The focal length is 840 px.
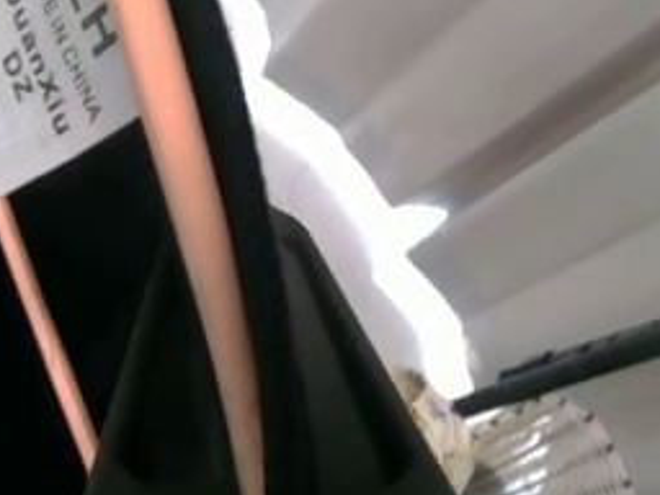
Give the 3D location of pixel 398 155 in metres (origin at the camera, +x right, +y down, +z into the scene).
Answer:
(0.102, -0.148, 1.398)

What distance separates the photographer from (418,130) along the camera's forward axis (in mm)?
1350

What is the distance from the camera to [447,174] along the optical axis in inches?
53.54

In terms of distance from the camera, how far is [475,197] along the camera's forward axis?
1353 mm

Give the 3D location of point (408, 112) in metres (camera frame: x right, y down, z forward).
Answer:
(0.113, -0.210, 1.343)

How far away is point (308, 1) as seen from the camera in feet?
4.489

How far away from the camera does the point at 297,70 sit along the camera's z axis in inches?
56.73

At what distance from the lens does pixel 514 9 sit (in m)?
1.161

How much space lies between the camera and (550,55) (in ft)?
3.804

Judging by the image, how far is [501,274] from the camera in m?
1.358

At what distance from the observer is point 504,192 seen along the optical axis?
4.268ft

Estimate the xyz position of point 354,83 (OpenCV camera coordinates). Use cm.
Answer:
(3.2, -26.4, 138.1)

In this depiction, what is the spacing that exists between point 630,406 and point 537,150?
1.214 ft
